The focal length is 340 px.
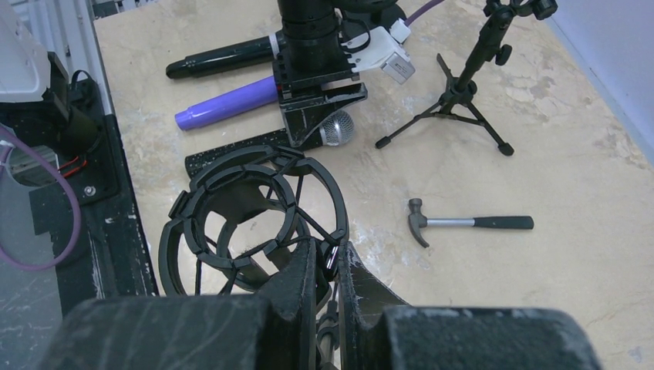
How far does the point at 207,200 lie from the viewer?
18.1cm

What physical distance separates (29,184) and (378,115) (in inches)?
19.73

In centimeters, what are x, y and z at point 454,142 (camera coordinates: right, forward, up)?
(17.7, 48.8, 6.8)

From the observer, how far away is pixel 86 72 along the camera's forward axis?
0.487 metres

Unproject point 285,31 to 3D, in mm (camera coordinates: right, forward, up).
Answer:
(-48, 336, 159)

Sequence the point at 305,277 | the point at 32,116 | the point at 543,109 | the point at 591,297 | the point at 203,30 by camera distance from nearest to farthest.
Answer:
the point at 305,277 → the point at 32,116 → the point at 591,297 → the point at 543,109 → the point at 203,30

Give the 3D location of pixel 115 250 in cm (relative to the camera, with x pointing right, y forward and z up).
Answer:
(-28.8, 43.8, -8.0)

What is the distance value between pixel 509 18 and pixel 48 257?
605mm

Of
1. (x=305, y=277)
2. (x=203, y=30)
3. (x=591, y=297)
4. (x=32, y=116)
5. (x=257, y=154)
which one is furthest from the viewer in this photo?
(x=203, y=30)

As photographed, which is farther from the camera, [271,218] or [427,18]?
[427,18]

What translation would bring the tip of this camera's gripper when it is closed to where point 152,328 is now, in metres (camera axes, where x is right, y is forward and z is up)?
(-0.015, -0.117, 0.013)

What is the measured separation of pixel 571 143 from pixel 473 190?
0.173 metres

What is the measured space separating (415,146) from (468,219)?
0.412 feet

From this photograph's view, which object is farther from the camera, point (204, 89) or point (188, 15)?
point (188, 15)

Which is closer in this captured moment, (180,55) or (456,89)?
(456,89)

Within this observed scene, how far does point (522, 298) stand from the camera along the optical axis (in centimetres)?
42.4

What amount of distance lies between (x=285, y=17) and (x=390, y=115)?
228mm

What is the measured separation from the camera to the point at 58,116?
37.9 cm

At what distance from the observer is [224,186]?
0.591 ft

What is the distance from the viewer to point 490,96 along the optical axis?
512 millimetres

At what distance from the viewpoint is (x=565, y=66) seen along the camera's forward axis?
1.740ft

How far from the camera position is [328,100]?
1.230 feet

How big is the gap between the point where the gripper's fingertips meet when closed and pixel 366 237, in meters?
0.304

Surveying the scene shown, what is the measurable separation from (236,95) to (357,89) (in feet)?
0.631

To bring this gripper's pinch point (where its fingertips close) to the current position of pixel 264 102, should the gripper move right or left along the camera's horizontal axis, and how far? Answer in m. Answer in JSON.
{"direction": "left", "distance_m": 0.098}

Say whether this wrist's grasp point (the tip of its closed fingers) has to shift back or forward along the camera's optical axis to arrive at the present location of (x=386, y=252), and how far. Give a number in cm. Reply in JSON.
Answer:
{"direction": "forward", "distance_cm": 29.3}

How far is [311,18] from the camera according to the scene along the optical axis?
31.5cm
